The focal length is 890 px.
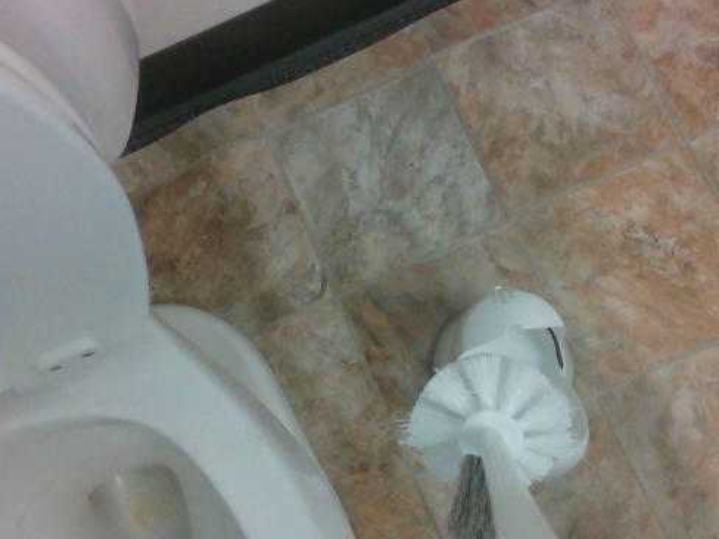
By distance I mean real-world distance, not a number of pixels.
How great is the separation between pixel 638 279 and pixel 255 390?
0.394m

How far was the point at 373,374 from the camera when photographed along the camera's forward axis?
89.2 centimetres

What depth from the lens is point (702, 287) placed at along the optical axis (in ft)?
2.877

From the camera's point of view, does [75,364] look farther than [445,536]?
No

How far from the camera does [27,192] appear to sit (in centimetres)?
35.9

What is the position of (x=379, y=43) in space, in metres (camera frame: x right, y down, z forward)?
(0.022, -0.245, 0.976)

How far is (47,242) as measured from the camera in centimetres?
38.5

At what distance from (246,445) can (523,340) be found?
1.052 ft

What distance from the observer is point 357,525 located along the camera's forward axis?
2.810ft

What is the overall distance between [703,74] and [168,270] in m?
0.589

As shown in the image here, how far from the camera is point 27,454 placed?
0.621 meters

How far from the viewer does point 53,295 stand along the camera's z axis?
42.2 cm

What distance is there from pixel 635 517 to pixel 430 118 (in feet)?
1.469

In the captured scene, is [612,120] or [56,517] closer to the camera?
[56,517]

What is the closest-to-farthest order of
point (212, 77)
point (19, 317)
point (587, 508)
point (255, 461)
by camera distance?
1. point (19, 317)
2. point (255, 461)
3. point (587, 508)
4. point (212, 77)

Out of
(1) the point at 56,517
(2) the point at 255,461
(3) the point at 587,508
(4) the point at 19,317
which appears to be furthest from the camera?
(3) the point at 587,508

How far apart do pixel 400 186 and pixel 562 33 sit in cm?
23.7

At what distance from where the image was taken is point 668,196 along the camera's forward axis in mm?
903

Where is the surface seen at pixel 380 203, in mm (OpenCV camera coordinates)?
(22, -69, 935)

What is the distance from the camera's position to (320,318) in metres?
0.912

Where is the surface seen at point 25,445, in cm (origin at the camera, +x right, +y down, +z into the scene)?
(-22.5, 11.9, 60.5)

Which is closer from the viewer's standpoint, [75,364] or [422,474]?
[75,364]

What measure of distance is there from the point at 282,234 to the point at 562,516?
0.395 meters
